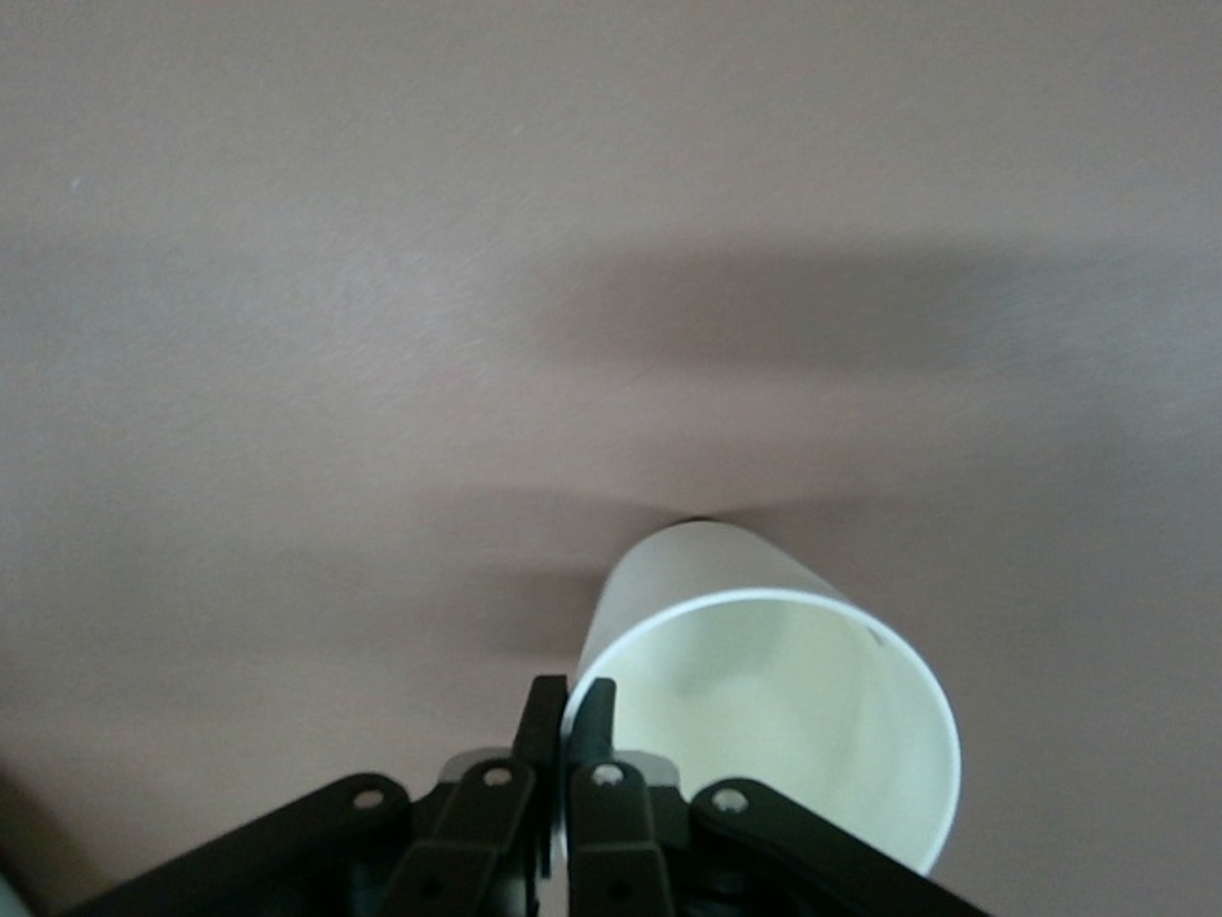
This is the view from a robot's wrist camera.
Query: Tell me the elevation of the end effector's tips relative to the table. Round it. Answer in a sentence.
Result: The tips are 0.06 m up.
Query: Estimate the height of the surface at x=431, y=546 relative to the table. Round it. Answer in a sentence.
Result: Its height is 0.00 m.
